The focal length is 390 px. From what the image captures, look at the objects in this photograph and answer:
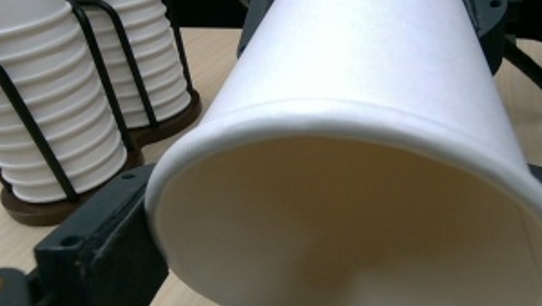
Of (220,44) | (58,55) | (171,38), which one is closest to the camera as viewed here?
(58,55)

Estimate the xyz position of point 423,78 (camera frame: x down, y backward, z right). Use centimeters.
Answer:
(-1.3, -6.8, 2.7)

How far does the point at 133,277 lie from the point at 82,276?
0.014 meters

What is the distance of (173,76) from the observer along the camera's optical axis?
0.360 meters

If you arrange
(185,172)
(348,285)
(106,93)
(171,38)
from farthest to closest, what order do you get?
(171,38) → (106,93) → (348,285) → (185,172)

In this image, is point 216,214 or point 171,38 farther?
point 171,38

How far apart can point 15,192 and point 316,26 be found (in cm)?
29.4

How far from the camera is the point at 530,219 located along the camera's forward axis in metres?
0.060

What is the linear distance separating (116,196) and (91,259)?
0.056 feet

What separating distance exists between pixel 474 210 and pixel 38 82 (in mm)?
260

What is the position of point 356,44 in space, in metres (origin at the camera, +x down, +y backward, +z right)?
(-0.020, -0.073, 0.016)

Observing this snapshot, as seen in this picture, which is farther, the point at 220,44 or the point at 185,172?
the point at 220,44

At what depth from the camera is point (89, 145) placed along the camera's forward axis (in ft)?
0.942

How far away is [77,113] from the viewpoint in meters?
0.274

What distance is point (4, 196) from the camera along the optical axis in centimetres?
30.6

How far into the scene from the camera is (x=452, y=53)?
78 millimetres

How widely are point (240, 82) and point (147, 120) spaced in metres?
0.309

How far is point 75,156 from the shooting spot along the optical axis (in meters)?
0.281

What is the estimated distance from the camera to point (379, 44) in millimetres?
73

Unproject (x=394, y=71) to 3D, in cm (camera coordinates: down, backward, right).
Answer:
(-1.4, -6.8, 2.2)

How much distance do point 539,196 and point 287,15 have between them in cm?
6.5

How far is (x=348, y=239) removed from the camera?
81 mm
